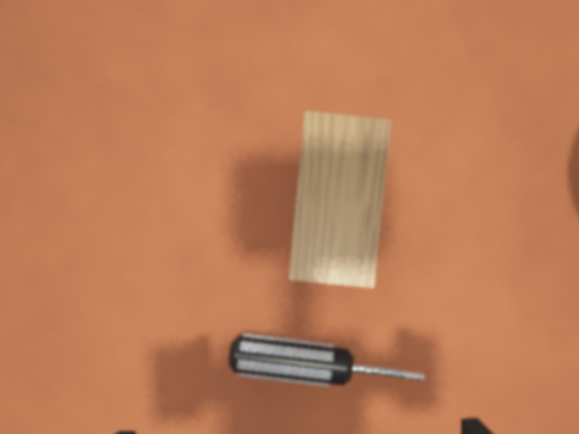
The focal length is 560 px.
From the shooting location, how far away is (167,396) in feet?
0.898

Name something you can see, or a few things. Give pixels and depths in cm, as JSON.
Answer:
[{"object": "block", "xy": [339, 198], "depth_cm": 22.9}, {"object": "screwdriver", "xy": [301, 361], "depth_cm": 25.4}]

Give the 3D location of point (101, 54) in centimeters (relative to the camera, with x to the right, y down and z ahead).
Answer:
(-8.9, -7.6, 29.0)

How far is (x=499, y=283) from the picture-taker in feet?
0.888

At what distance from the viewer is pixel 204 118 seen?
285mm

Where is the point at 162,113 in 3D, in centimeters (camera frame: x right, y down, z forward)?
(-6.0, -4.8, 28.6)

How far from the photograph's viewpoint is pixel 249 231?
0.279m

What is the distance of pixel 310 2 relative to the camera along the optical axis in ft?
0.941

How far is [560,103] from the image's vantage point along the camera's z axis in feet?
0.908

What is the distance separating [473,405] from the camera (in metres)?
0.266

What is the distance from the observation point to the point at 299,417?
0.270 metres
